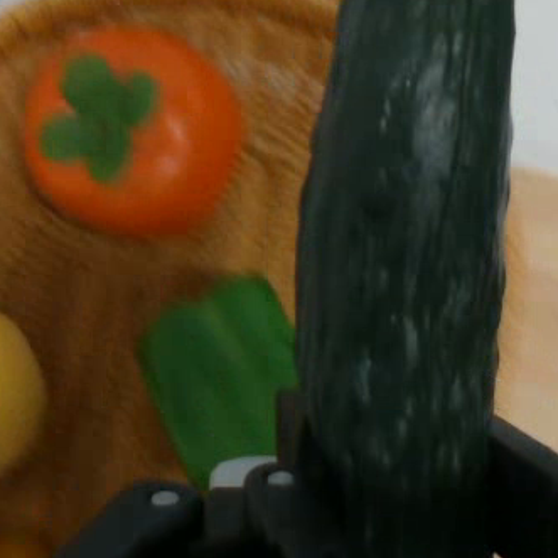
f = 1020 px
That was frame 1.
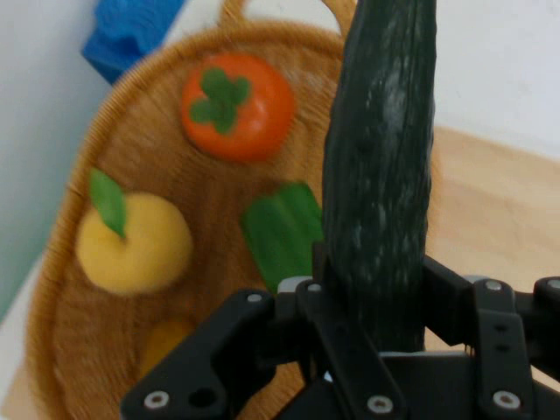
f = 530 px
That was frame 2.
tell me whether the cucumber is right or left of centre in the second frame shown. right
